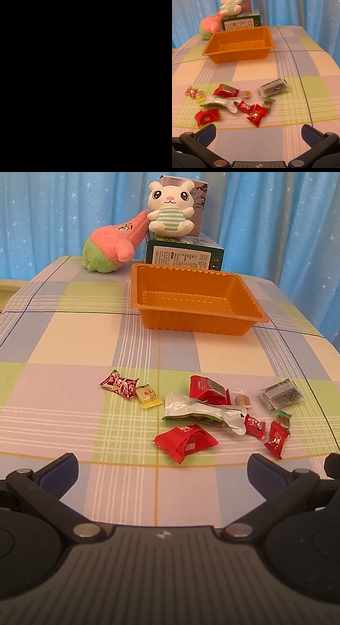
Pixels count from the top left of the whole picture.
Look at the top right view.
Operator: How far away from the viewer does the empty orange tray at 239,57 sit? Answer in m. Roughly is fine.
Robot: 0.49
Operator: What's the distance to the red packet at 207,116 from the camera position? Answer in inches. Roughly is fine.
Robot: 12
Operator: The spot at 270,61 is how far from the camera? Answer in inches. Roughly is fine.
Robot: 19
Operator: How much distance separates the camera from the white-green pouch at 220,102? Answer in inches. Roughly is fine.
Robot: 13
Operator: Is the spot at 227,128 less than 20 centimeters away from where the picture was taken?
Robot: no
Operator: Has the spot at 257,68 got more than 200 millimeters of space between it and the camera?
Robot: yes
